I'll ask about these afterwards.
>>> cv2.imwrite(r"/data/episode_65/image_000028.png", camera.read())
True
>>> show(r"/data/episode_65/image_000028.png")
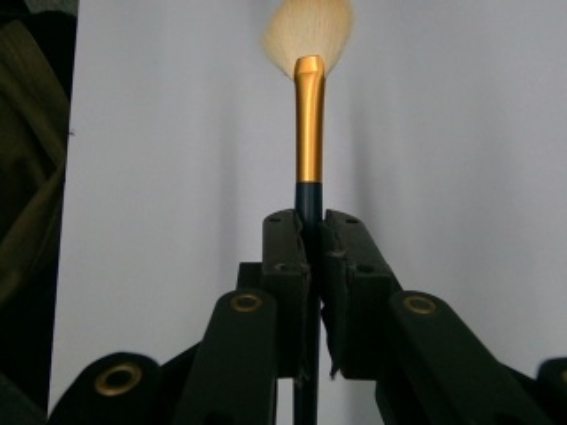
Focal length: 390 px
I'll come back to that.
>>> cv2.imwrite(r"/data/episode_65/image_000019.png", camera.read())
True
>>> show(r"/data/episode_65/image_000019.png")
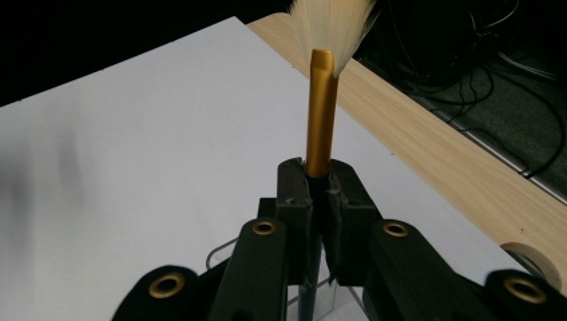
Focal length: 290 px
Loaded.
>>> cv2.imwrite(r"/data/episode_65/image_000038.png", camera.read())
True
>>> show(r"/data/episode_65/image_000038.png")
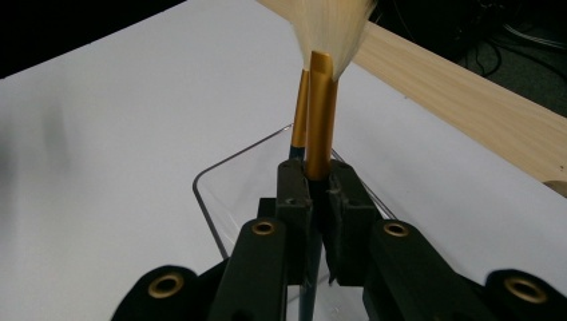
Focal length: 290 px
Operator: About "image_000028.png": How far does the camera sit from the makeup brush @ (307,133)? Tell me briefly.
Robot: 3.5 in, roughly.
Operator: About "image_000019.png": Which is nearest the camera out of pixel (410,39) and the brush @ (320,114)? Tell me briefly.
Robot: It looks like the brush @ (320,114) is nearer.
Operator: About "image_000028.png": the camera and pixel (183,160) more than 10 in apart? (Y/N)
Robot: N
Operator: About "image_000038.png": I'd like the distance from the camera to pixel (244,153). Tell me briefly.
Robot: Pixel (244,153) sits about 5.3 in away.
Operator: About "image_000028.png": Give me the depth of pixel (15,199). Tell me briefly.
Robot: I'd say 9.8 in.
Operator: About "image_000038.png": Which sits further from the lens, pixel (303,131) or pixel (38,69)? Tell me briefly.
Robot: Pixel (38,69) is the farther one.
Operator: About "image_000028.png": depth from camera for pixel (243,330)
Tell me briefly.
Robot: It's roughly 2.4 in from the lens.
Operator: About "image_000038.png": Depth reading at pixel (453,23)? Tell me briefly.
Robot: 45.6 in or so.
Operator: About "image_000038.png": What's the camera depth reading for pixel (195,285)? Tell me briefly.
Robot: It's about 2.2 in away.
